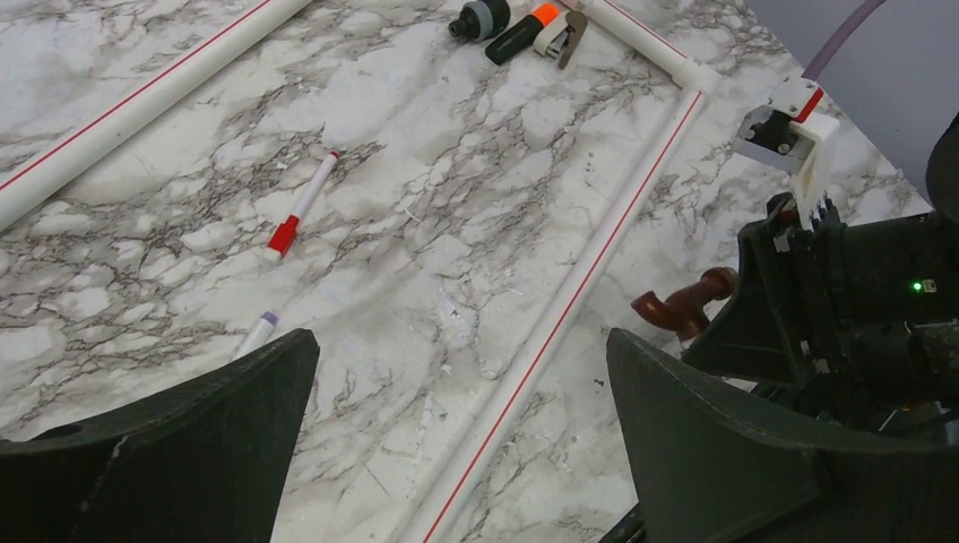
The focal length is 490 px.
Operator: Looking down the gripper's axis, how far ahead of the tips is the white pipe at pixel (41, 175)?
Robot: Approx. 20 cm.
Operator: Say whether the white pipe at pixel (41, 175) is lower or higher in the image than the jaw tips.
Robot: In the image, the white pipe at pixel (41, 175) appears higher than the jaw tips.
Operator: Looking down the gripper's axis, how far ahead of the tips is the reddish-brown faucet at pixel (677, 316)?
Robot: Approx. 12 cm.
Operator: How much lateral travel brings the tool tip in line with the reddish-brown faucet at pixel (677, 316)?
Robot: Approximately 15 cm right.
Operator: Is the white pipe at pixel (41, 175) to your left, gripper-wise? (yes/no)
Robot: Yes.
